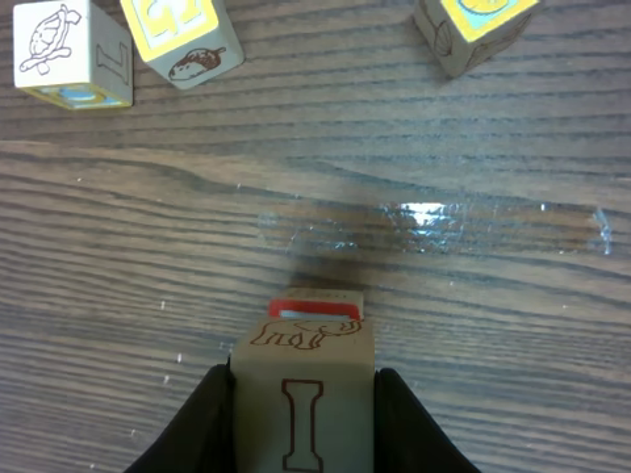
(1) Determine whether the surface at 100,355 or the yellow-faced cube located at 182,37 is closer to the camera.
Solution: the yellow-faced cube located at 182,37
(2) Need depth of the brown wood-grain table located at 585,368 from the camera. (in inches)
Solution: 6 in
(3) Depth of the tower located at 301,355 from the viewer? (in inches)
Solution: 3 in
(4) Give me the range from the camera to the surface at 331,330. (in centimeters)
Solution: 10 cm
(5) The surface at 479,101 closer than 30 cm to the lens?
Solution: yep
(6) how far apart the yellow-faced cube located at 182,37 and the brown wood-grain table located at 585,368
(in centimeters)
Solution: 19 cm
